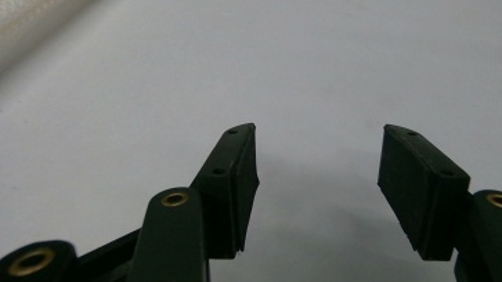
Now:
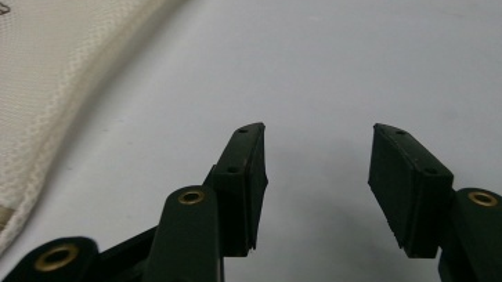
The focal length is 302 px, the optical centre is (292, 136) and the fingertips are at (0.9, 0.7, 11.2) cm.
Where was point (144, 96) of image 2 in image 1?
[48, 79]
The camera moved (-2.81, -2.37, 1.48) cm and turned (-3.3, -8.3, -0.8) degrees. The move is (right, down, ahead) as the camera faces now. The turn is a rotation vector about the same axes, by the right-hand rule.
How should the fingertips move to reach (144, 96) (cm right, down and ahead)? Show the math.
Same point in image 1: (48, 79)
Lens distortion: small
Without the rotation = (48, 79) rotated by (3.3, 8.3, 0.8) degrees = (112, 64)
Disparity in x = 112 - 144 = -32 px
Pixels from centre = 112 - 292 = -180 px
Depth = (focal length * move right - pixels from centre * move ahead) / disparity = (302 * (-2.81) - (-180) * 1.48) / (-32) = (-848.62 - (-266.4)) / (-32) = -582.22 / (-32) = 18.2 cm
Right of the camera = (x - centre x) * depth / focal length = (144 - 292) * 18.2 / 302 = -8.9 cm
Down from the camera = (y - centre y) * depth / focal length = (96 - 136) * 18.2 / 302 = -2.4 cm
Offset = (right, down, depth) - fingertips = (-8.9, -2.4, 18.2) - (0.9, 0.7, 11.2) = (-9.8, -3.1, 7.0) cm
Between the fingers? no
